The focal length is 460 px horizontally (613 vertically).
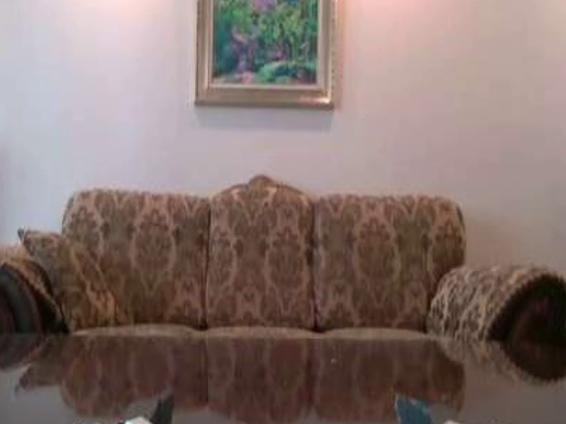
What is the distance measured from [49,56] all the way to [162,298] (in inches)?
52.02

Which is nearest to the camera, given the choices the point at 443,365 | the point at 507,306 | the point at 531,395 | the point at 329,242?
the point at 531,395

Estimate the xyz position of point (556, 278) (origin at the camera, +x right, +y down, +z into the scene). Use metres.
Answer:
(0.952, 0.177, 1.635)

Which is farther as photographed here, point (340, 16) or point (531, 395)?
point (340, 16)

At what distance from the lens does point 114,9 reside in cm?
266.2

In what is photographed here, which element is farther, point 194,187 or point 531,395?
point 194,187

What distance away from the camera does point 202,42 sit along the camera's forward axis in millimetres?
2657

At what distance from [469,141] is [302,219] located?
1.068 metres

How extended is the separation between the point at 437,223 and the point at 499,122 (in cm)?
72.9

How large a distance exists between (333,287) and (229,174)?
2.607 feet

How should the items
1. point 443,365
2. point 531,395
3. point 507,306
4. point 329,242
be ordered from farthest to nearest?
point 329,242 > point 507,306 > point 443,365 > point 531,395

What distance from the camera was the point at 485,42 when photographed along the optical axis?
2748 mm

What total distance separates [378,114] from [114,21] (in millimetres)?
1571

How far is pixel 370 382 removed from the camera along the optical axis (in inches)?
26.86

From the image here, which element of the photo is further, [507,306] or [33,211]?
[33,211]

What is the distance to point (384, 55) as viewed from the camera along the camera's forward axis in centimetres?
271.4

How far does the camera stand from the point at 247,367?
2.457 ft

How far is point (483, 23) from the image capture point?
9.044 feet

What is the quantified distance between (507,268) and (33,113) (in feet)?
8.222

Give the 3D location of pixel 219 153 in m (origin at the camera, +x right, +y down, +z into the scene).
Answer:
(-0.363, -0.246, 2.623)

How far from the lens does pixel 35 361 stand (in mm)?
784

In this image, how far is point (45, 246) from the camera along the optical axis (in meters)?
1.785

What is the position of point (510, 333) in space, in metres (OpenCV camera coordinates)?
(0.817, 0.330, 1.671)
